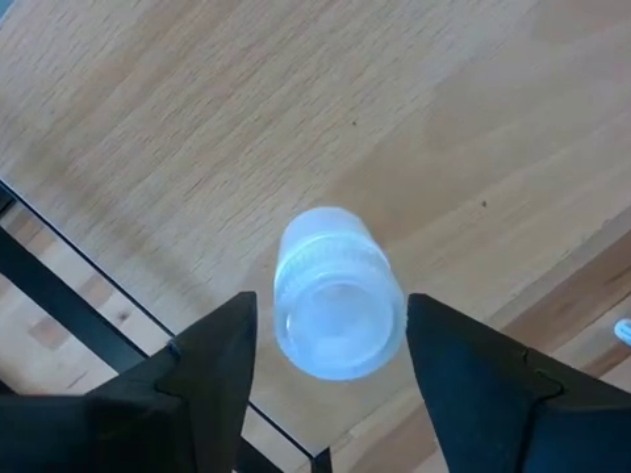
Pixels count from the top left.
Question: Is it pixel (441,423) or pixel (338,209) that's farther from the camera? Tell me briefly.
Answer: Pixel (338,209) is the more distant one.

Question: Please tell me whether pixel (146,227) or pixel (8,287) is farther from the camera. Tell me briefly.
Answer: Pixel (8,287) is more distant.

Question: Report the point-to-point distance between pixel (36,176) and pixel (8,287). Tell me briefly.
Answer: Somewhere around 22.0 centimetres.

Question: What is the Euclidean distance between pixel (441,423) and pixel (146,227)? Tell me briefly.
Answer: The distance is about 11.8 centimetres.

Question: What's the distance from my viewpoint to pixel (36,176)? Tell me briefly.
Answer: About 14.9 centimetres from the camera.

